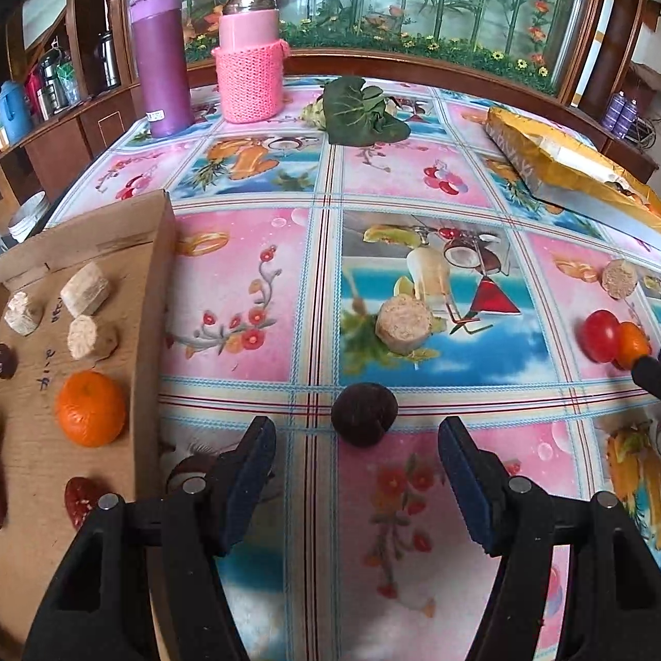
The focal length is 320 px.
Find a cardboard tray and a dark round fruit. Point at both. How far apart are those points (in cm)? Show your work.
Cardboard tray: pixel (151, 280), depth ~ 12.8 cm
Dark round fruit: pixel (365, 414), depth ~ 12.0 cm
Gap across the image ~ 11.7 cm
Depth gap = 12.8 - 12.0 = 0.8 cm
Straight-line distance = sqrt(gap across the image**2 + depth gap**2) = sqrt(11.7**2 + 0.8**2) = 11.7 cm
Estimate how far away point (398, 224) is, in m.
0.207
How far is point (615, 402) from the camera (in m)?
0.151
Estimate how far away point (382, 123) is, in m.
0.281
